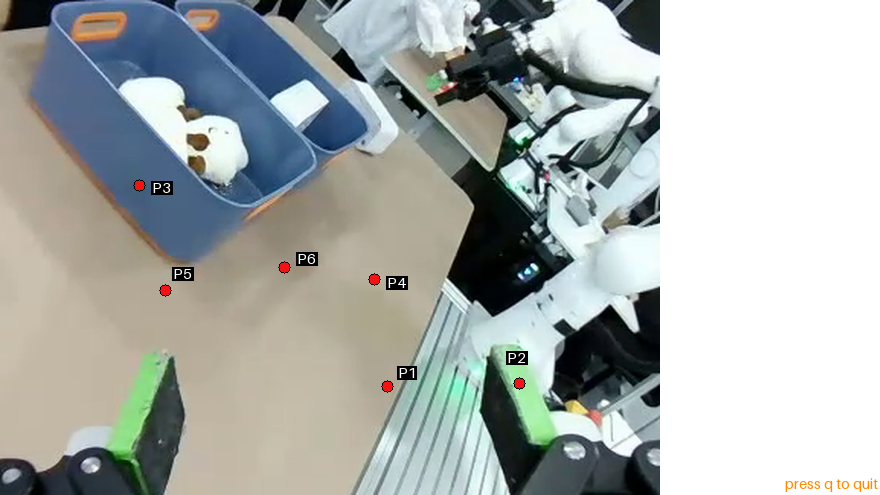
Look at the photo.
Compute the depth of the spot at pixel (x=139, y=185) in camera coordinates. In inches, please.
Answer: 17.9 inches.
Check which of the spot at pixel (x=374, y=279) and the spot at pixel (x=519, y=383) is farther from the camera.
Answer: The spot at pixel (x=374, y=279).
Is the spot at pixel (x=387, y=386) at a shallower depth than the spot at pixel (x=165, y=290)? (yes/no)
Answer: No.
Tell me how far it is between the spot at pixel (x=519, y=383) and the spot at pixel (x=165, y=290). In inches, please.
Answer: 15.2 inches.
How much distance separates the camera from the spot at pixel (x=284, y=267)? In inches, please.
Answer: 23.4 inches.
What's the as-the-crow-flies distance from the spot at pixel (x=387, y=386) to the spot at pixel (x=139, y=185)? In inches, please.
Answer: 13.0 inches.
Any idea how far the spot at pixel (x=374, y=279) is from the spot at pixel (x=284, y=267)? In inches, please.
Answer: 5.9 inches.
